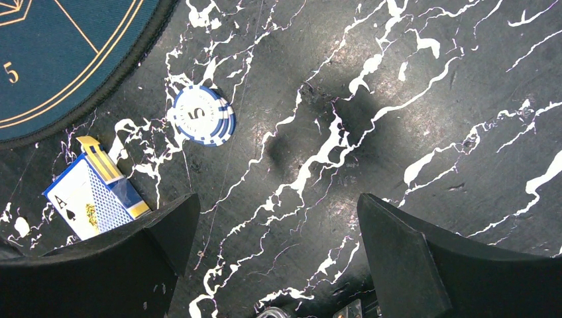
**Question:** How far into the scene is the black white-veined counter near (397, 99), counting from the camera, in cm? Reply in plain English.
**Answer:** It's 18.5cm away.

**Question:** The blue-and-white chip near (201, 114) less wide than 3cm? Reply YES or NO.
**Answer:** NO.

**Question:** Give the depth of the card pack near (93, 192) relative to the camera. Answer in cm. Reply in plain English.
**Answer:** I'd estimate 23.6cm.

